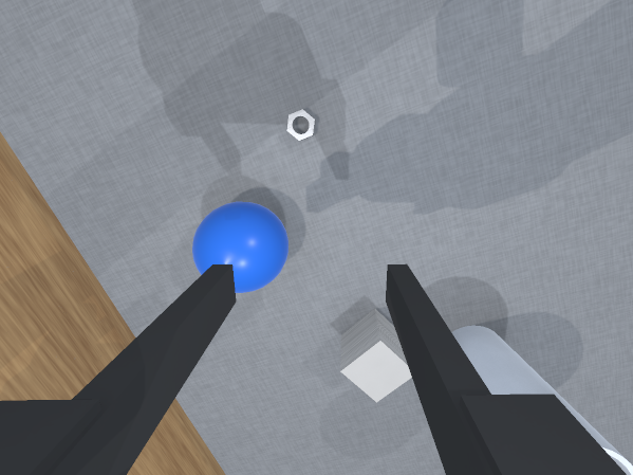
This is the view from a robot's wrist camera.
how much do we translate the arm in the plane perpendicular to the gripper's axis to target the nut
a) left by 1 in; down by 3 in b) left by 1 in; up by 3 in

b

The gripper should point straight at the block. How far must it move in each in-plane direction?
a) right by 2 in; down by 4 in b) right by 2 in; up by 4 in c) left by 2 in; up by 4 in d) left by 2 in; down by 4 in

a

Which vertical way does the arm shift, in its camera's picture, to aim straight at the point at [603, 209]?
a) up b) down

a

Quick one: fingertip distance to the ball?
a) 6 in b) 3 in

b

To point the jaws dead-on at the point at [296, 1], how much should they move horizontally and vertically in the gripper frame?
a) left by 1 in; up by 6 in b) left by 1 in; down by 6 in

a

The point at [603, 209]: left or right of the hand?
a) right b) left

a

